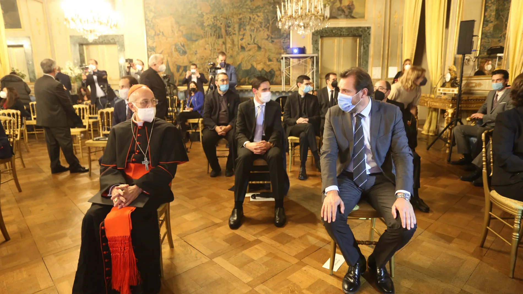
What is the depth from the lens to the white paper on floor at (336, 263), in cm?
234.8
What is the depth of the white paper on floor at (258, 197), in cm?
347.1
